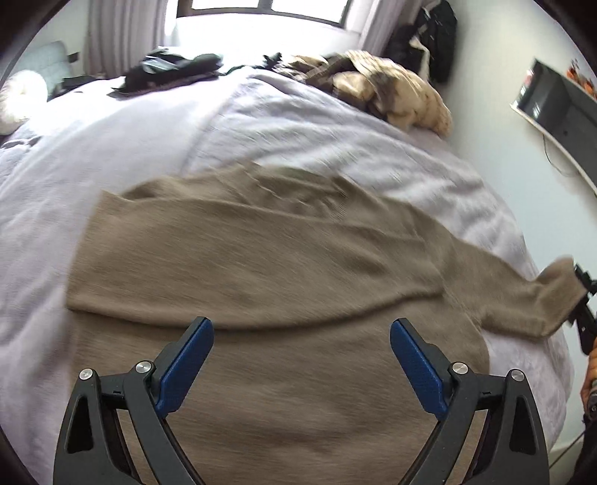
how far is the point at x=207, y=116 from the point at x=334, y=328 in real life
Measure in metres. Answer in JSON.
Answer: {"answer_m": 0.431}
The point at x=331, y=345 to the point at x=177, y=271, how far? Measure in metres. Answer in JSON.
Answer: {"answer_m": 0.144}
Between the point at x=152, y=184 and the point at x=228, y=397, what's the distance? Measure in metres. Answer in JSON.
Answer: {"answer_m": 0.250}
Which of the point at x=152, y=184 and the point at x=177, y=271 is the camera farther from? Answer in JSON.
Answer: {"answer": "point at x=152, y=184"}
